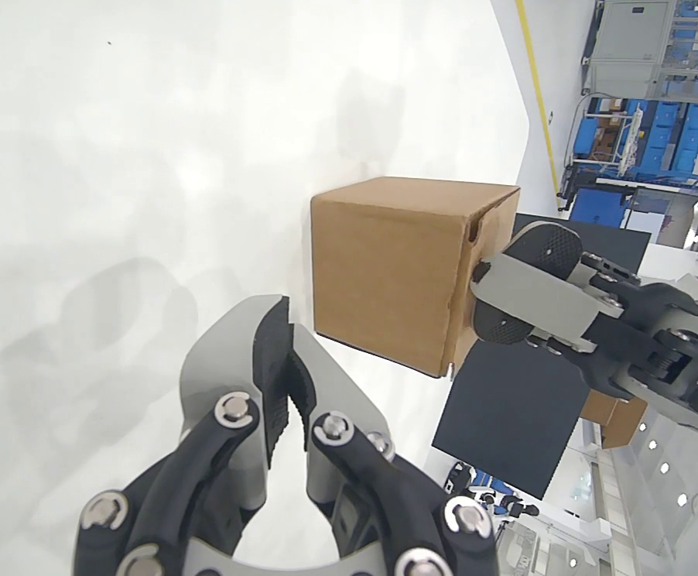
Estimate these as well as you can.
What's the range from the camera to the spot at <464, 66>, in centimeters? about 33.0 cm
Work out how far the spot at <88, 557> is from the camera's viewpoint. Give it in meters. about 0.049 m
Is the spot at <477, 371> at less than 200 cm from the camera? yes
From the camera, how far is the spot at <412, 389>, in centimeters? about 44.6 cm
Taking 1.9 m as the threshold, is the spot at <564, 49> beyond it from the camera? yes
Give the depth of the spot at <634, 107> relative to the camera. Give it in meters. about 6.054 m
